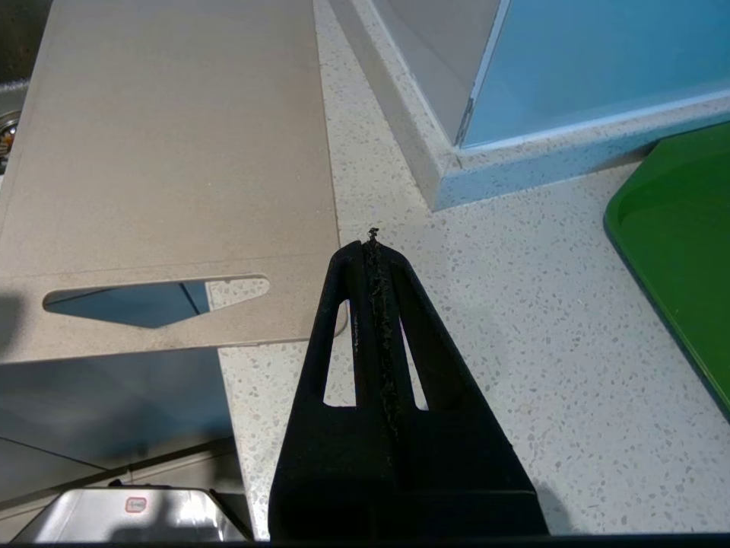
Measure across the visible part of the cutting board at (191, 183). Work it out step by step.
Physical size ≈ 26.1 cm
Opposite edges: (2, 183), (331, 183)
Apparent size = 331 - 2 = 329 px
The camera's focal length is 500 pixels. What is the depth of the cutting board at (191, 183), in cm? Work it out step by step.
Depth = focal length × physical size / apparent size = 500 × 26.1 / 329 = 39.7 cm
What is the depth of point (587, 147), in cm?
34.4
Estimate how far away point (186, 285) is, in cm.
34.9
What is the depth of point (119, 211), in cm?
37.6
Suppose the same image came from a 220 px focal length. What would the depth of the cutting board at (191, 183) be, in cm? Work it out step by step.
Depth = focal length × physical size / apparent size = 220 × 26.1 / 329 = 17.5 cm
